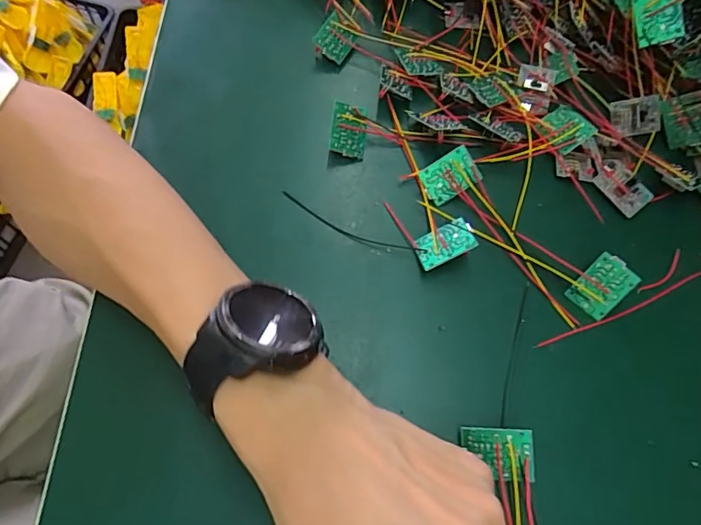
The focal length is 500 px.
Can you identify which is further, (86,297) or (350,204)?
(86,297)

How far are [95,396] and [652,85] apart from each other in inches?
17.13

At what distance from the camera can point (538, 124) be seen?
34.8 centimetres

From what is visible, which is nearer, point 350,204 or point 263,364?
point 263,364

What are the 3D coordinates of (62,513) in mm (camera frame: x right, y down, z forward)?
(-145, 126, 259)

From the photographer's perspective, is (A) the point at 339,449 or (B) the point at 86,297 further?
(B) the point at 86,297

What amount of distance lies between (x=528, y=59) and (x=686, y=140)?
0.419ft

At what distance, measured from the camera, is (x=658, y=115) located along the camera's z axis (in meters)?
0.355

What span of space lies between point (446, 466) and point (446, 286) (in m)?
0.126

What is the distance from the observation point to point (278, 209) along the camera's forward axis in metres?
0.326

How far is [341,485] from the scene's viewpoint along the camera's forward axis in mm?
195

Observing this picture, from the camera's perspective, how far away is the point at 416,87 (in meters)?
0.355

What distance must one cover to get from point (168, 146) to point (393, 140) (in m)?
0.151

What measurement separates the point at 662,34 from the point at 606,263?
159 millimetres

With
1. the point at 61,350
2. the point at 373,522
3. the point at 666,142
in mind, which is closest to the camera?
the point at 373,522

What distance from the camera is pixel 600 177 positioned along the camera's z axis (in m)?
0.336

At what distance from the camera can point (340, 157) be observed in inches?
13.34

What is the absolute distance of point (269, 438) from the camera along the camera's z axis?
20.2cm

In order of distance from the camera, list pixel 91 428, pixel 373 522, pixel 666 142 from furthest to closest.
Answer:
1. pixel 666 142
2. pixel 91 428
3. pixel 373 522

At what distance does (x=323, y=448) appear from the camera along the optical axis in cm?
20.2

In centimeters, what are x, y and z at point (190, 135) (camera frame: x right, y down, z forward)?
(-10.8, -8.6, 33.9)

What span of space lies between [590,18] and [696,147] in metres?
0.128

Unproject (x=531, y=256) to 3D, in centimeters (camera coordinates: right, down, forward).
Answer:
(11.4, -0.4, 31.1)
